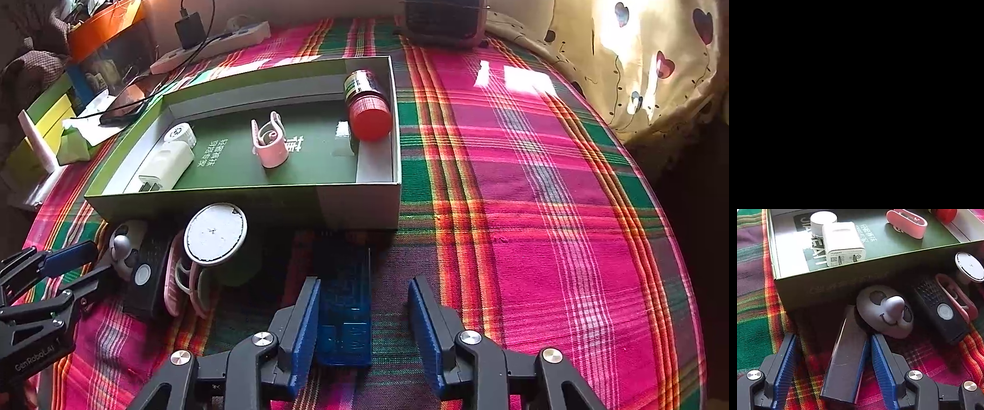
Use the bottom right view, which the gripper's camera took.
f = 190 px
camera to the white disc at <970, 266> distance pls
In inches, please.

Roughly 5.7 in from the viewpoint.

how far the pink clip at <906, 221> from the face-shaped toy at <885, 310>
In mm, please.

They're about 126 mm apart.

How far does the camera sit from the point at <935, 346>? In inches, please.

It's roughly 5.4 in from the lens.

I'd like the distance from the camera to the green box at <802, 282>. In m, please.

It's 0.116 m away.

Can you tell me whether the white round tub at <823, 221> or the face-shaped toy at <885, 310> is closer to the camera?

That's the face-shaped toy.

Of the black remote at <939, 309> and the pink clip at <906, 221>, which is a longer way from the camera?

I'd go with the pink clip.

